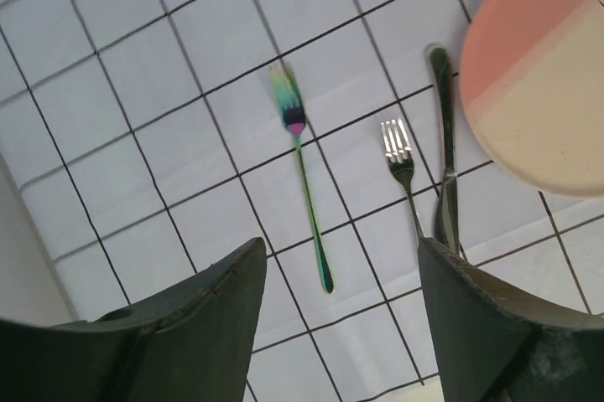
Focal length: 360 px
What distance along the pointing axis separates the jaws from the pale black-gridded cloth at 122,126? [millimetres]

Estimated 200mm.

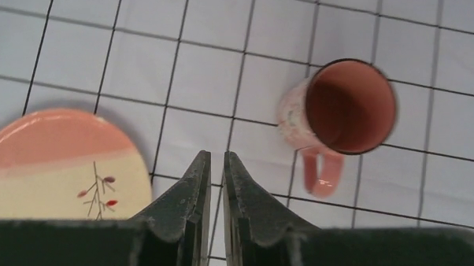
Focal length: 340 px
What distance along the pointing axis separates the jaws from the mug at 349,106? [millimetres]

Estimated 160mm.

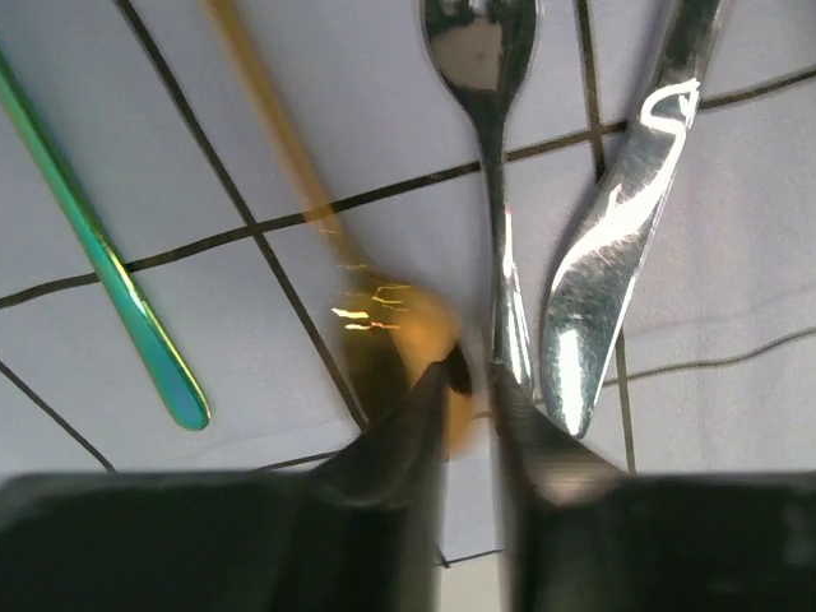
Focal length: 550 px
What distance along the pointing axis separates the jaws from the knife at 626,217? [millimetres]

Estimated 22mm.

